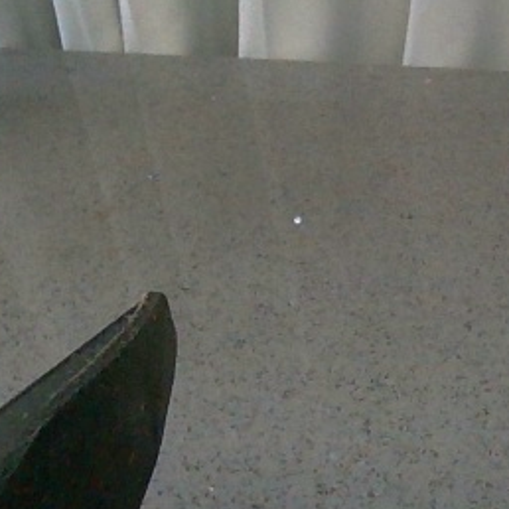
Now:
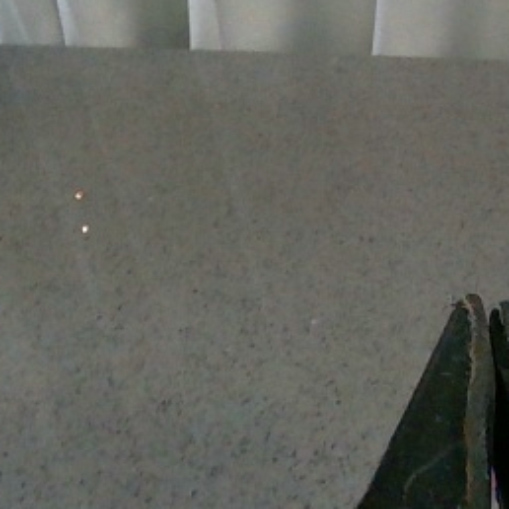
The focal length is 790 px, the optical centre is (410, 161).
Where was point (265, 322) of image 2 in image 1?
[322, 280]
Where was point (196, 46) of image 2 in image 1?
[244, 54]
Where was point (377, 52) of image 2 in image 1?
[408, 63]
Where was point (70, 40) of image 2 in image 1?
[130, 48]
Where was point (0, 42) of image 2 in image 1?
[66, 49]
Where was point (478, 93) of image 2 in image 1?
[499, 99]
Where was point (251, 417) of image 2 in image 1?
[315, 352]
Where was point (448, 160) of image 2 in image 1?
[475, 154]
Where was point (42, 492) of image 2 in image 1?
hidden
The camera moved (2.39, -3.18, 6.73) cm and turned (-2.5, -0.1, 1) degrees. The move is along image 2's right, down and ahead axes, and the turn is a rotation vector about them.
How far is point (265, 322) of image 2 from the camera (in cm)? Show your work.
Same point in image 1: (322, 280)
Lens distortion: small
Corrected for the turn = (322, 280) rotated by (2.5, 0.1, -1) degrees = (326, 246)
Shift in y = 246 - 322 = -76 px
Pixels from centre = 246 - 161 = 85 px
Depth = (focal length * move down - pixels from centre * move ahead) / shift = (790 * (-3.18) - 85 * 6.73) / (-76) = (-2512.2 - 572.05) / (-76) = -3084.25 / (-76) = 40.6 cm
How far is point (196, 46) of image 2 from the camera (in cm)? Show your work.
Same point in image 1: (244, 54)
Lens distortion: small
Corrected for the turn = (244, 54) rotated by (2.5, 0.1, -1) degrees = (242, 22)
Shift in x = 242 - 196 = 46 px
Pixels from centre = 242 - 410 = -168 px
Depth = (focal length * move right - pixels from centre * move ahead) / shift = (790 * 2.39 - (-168) * 6.73) / 46 = (1888.1 - (-1130.64)) / 46 = 3018.74 / 46 = 65.6 cm
